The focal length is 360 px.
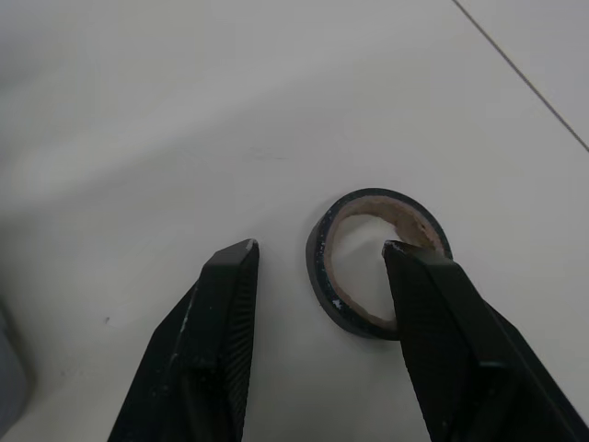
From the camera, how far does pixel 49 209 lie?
0.10m

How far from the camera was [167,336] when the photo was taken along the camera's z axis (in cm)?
6.5

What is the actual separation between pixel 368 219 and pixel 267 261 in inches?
1.32

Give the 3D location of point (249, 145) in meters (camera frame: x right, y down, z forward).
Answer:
(-0.014, -0.024, 0.111)

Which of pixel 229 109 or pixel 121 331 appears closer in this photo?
pixel 121 331

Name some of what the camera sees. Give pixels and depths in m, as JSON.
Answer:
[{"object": "dark tape roll", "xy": [345, 308], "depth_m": 0.089}]

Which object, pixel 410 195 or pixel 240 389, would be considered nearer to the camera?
pixel 240 389

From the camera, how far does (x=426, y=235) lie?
0.352 ft

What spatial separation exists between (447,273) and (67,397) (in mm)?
89

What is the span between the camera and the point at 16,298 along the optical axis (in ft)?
0.29

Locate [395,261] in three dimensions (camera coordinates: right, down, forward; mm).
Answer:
(27, 10, 100)

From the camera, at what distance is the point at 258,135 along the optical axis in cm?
11.3

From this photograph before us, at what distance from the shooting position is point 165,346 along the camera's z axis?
6.4 centimetres

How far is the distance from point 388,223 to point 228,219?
48mm

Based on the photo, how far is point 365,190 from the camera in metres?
0.10

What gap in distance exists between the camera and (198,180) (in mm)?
106

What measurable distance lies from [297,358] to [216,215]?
45 mm

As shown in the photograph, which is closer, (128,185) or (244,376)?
(244,376)
